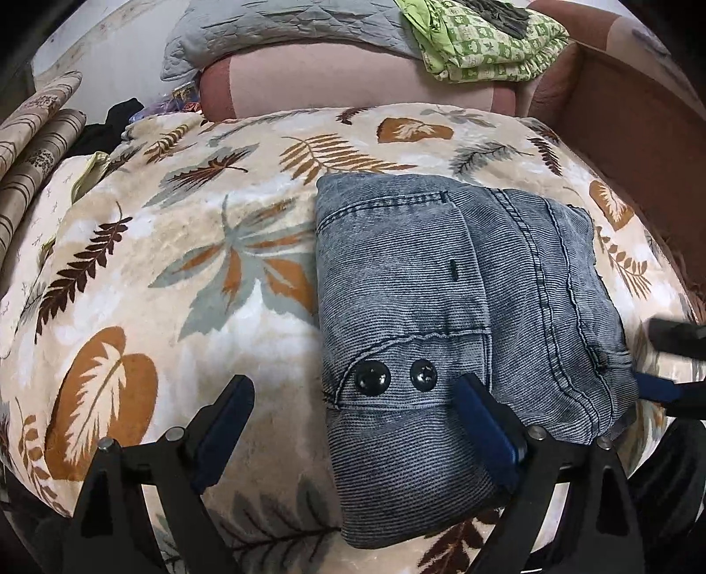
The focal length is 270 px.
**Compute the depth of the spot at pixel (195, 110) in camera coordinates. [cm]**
45.2 centimetres

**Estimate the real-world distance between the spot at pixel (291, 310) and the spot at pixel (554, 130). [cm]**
87.7 centimetres

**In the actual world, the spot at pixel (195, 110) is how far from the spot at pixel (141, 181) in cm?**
33.3 centimetres

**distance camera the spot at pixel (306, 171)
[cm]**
27.4 centimetres

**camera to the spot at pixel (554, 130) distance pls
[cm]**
50.0 centimetres

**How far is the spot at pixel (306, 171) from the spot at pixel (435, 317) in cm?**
23.6 centimetres

